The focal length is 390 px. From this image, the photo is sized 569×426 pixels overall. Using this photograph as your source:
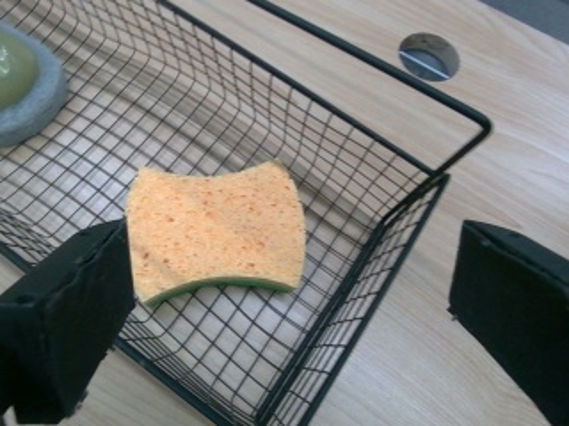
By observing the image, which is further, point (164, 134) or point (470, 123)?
point (470, 123)

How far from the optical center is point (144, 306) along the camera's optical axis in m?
0.216

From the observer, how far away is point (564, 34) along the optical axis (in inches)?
46.30

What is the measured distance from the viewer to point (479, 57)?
1.036 feet

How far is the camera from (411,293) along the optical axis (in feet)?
0.796

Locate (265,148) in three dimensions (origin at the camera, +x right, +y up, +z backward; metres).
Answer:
(-0.013, 0.044, -0.263)

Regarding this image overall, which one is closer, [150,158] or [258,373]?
[258,373]

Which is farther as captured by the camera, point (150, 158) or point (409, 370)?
point (150, 158)

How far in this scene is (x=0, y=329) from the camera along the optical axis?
5.8 centimetres

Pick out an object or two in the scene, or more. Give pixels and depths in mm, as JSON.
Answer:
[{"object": "orange sponge", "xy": [216, 231], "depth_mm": 210}]

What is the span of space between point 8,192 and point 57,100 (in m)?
0.068

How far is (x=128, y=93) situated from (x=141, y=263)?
0.435 ft

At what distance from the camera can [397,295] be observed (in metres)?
0.241

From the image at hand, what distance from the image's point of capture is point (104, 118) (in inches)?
10.12

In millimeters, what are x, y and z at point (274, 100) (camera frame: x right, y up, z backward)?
(-7, 81, -276)

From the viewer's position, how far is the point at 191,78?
0.903ft

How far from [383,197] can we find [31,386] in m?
0.230

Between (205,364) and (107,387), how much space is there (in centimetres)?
5.4
